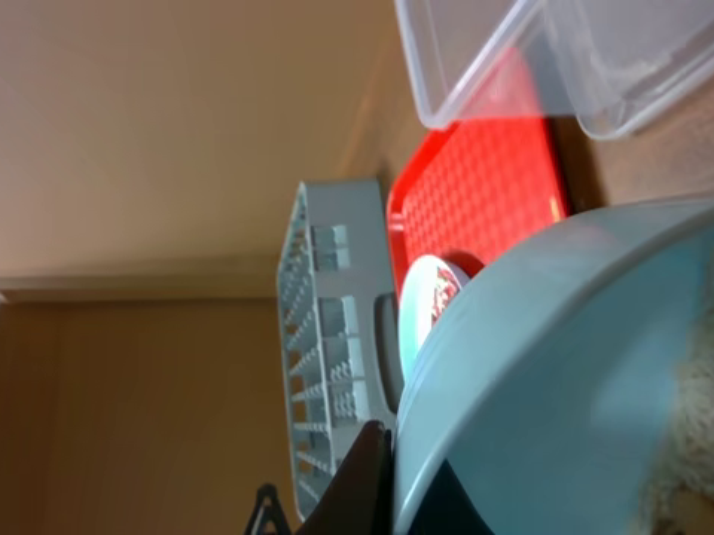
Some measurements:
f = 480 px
> More than 15 centimeters between the camera and point 519,155? Format: JSON
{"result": true}
> Point 208,338 or point 336,73: which one is farther away from the camera? Format: JSON
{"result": "point 208,338"}
> In this picture, how far from the camera is point 116,442? (in cm) No need to be exact. Format: JSON
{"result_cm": 105}
